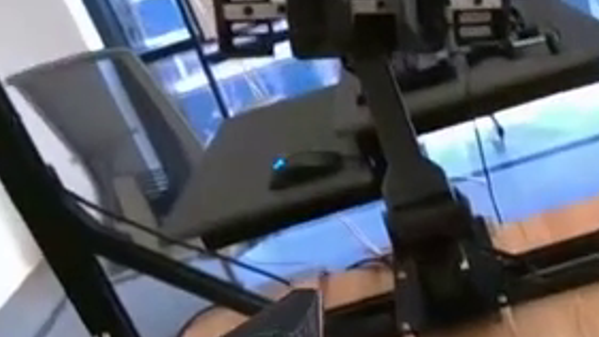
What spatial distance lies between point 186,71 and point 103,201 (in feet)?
5.21

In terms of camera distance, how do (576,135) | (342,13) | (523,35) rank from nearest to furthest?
(342,13) < (523,35) < (576,135)

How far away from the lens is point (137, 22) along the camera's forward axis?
12.198ft

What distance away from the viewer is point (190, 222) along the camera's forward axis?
1.11 meters

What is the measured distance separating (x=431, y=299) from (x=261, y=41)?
1.318 ft

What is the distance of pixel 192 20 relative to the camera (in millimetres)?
3437

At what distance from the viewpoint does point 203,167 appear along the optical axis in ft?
4.46

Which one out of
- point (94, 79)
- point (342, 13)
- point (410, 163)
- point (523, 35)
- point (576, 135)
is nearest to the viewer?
point (342, 13)

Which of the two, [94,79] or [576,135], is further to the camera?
[576,135]

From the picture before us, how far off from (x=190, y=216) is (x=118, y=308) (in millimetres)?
383

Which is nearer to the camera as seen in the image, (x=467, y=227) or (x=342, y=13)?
(x=342, y=13)

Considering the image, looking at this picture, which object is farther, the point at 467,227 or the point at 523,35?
the point at 523,35

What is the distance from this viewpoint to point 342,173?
1.07 m

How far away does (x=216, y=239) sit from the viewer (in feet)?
3.56

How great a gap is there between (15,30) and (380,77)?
324.6 centimetres

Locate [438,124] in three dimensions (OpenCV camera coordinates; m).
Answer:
(0.206, -0.064, 1.004)

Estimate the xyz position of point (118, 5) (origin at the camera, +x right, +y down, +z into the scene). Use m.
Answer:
(-0.896, -0.820, 3.700)

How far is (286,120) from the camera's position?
144.9cm

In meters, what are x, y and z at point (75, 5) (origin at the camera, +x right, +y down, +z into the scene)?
(-1.097, -0.810, 3.687)

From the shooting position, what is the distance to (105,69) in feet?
6.50

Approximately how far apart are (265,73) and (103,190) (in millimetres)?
1445

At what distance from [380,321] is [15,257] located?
10.781 ft

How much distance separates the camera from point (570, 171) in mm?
2797
